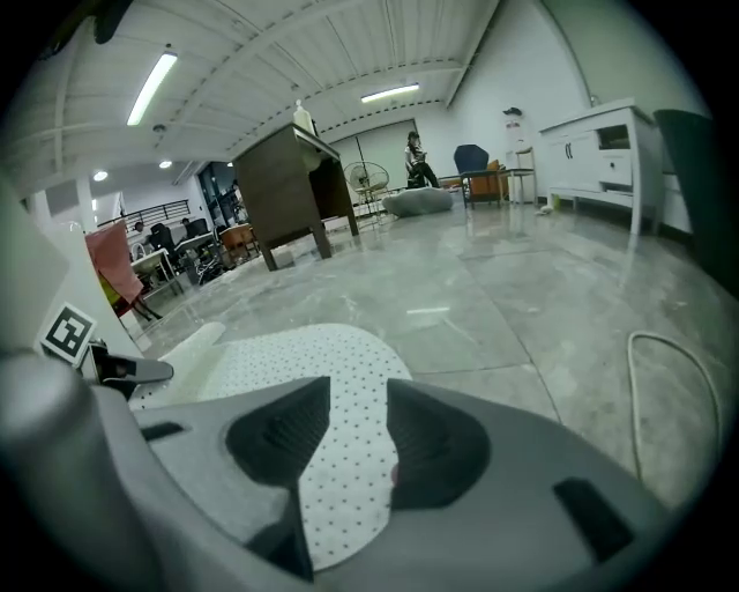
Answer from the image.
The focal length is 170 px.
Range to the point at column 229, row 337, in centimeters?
41.2 cm
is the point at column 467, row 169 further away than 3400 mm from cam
Nope
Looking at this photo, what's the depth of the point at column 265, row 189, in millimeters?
810 mm
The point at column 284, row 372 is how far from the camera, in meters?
0.253 m
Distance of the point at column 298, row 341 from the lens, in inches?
12.6 in
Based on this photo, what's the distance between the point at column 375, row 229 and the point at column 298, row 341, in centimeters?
147.9 cm
